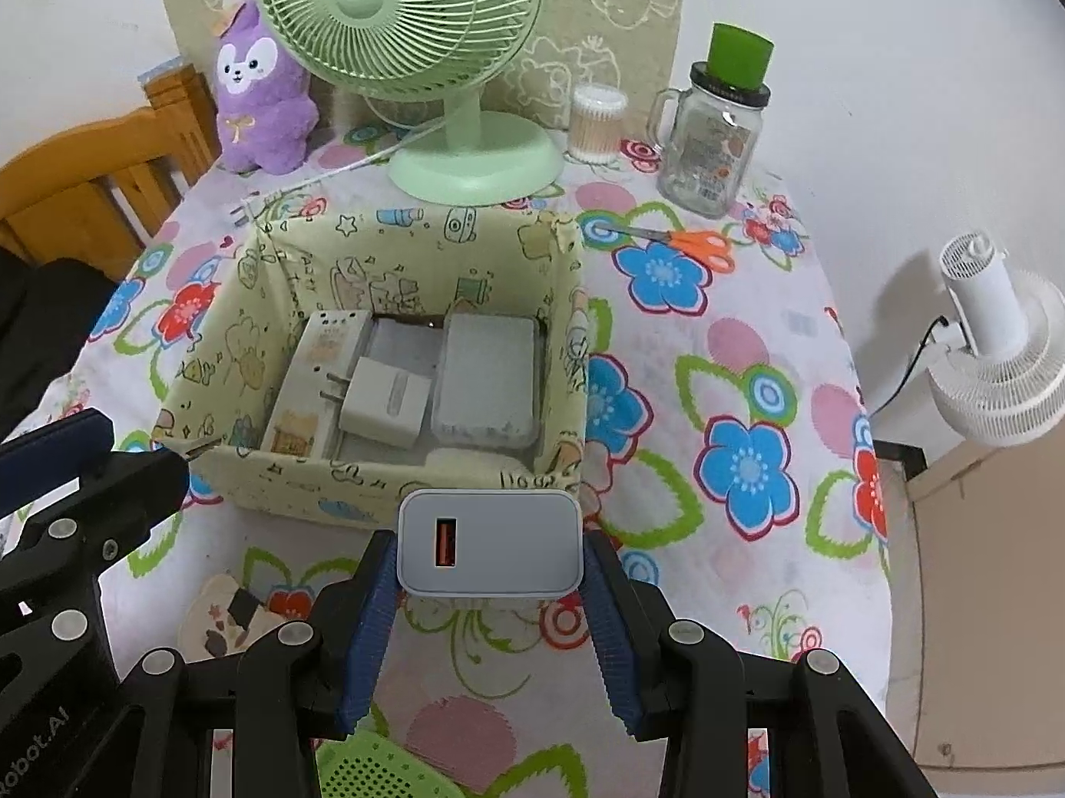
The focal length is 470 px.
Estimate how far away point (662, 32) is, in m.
0.338
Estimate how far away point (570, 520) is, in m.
0.117
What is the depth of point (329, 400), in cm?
26.6
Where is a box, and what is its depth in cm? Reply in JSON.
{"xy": [431, 259], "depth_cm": 26.4}
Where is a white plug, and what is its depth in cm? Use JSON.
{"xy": [385, 401], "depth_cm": 25.7}
